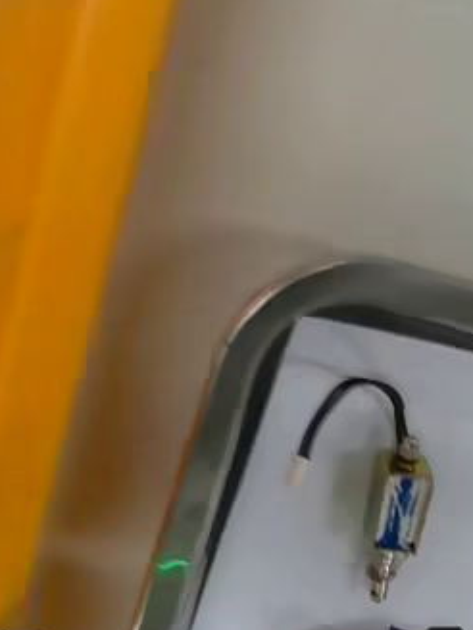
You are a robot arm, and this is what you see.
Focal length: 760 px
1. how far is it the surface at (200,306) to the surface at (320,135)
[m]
0.061 m
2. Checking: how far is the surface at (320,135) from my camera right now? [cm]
21.5 cm
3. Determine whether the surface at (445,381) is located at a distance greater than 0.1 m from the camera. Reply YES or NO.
YES
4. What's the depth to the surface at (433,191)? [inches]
8.8 in
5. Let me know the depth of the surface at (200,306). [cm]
22.6 cm
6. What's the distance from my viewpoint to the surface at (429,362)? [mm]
239 mm
